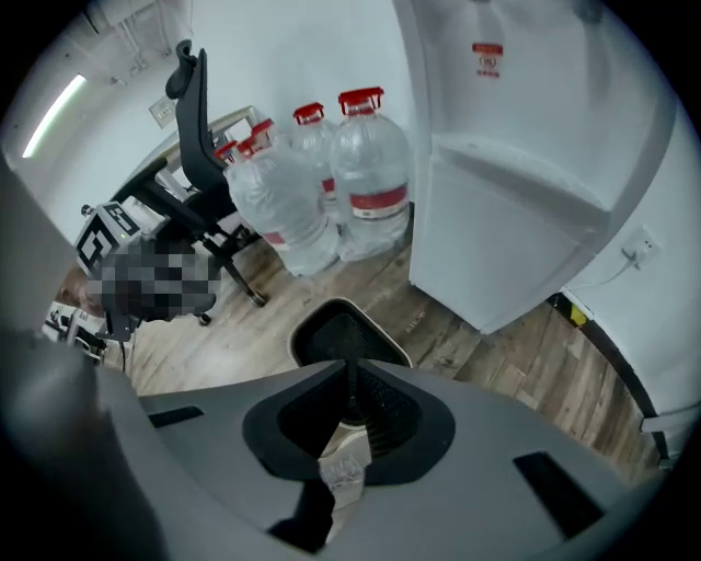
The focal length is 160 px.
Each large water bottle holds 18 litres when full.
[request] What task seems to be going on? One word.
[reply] Grasping
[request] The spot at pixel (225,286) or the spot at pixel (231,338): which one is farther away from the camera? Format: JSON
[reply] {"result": "spot at pixel (225,286)"}
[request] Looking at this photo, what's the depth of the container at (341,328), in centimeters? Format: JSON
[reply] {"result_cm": 39.1}
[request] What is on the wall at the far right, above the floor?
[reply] It is a white power outlet with something plugged into it.
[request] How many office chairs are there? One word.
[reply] One
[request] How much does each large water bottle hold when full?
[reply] Each large water bottle holds 18 litres when full.
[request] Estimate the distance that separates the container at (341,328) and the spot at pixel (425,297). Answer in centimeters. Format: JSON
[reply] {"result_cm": 30.0}
